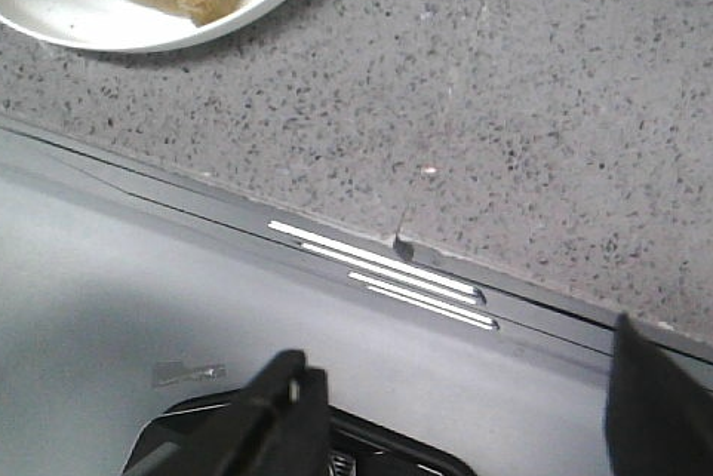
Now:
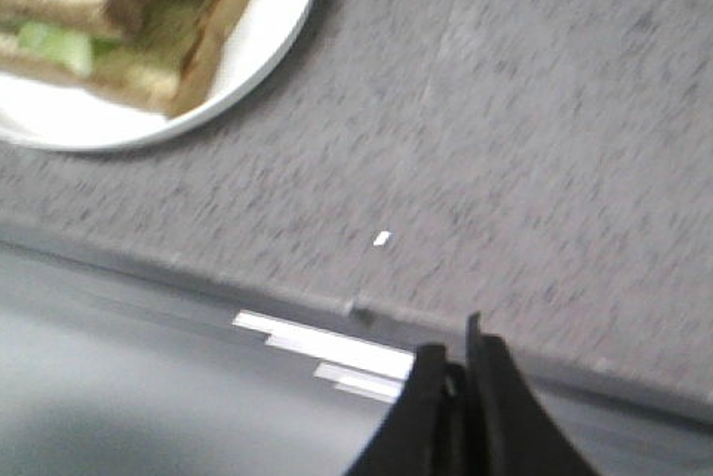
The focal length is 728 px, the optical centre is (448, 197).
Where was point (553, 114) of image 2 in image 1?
[628, 44]
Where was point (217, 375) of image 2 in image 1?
[248, 268]
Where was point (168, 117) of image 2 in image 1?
[198, 22]
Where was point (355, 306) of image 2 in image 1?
[398, 239]
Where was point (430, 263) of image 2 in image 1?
[479, 204]
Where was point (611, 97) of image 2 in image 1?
[697, 26]
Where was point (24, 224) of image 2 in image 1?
[46, 130]
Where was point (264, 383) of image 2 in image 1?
[294, 278]
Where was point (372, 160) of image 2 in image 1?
[421, 85]
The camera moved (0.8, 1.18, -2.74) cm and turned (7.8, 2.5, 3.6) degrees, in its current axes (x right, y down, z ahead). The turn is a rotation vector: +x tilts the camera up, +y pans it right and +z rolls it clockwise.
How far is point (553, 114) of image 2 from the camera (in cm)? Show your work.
Same point in image 1: (628, 44)
Lens distortion: small
With the camera's turn undone = (628, 44) rotated by (-7.8, -2.5, -3.6) degrees = (585, 136)
Parallax in x = 585 - 553 = 32 px
Pixels from centre = 585 - 448 = 137 px
Depth = (focal length * move right - pixels from centre * move ahead) / parallax = (728 * 0.8 - 137 * (-2.74)) / 32 = (582.4 - (-375.38)) / 32 = 957.78 / 32 = 29.9 cm
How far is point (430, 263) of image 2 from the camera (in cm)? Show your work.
Same point in image 1: (479, 204)
Lens distortion: small
With the camera's turn undone = (479, 204) rotated by (-7.8, -2.5, -3.6) degrees = (451, 303)
Parallax in y = 303 - 263 = 40 px
Pixels from centre = 303 - 197 = 106 px
Depth = (focal length * move down - pixels from centre * move ahead) / parallax = (728 * 1.18 - 106 * (-2.74)) / 40 = (859.04 - (-290.44)) / 40 = 1149.48 / 40 = 28.7 cm
